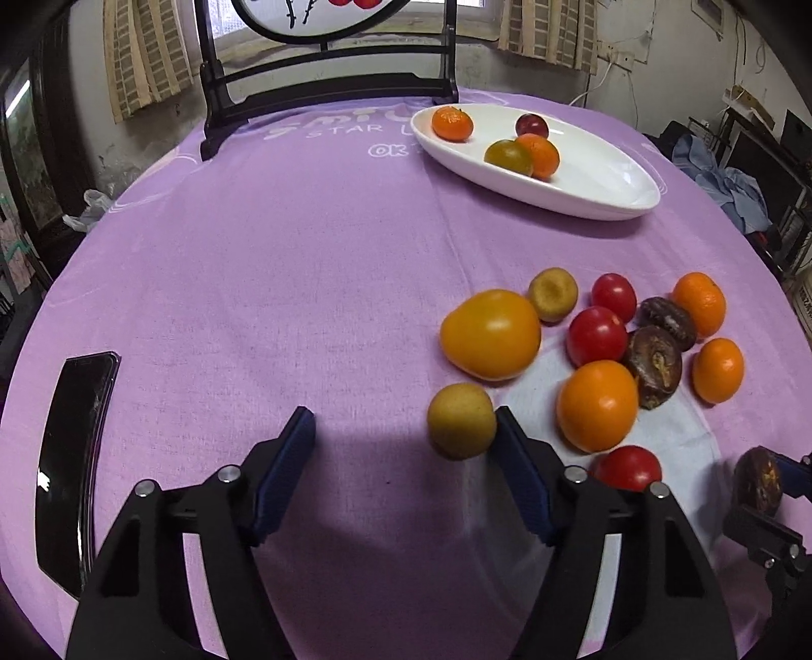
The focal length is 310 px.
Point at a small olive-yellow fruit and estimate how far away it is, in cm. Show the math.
Pixel: (461, 421)
Edge pixels: (427, 428), (495, 414)
Apparent size = √((495 - 427)² + (428 - 414)²) = 69 px
True size ≈ 2.5 cm
Depth = focal length · true size / apparent size = 310 · 2.5 / 69 = 11.2 cm
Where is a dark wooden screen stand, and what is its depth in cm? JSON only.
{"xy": [325, 96], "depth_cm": 33.9}
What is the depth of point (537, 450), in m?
0.08
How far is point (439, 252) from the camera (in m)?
0.18
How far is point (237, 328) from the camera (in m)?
0.14
